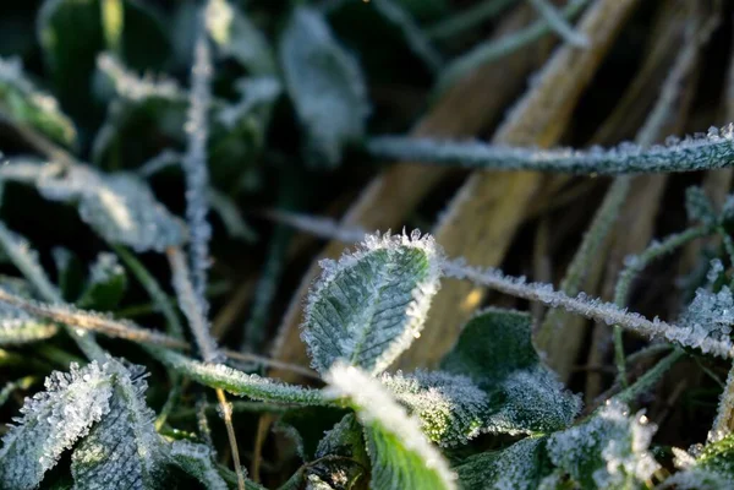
The depth of the frozen leaf at (110, 205) is 0.155 m.
Looking through the camera, the green leaf at (240, 381) is about 0.123 m away.
The frost-covered leaf at (322, 86) has a depth from the camera of 0.181 m.
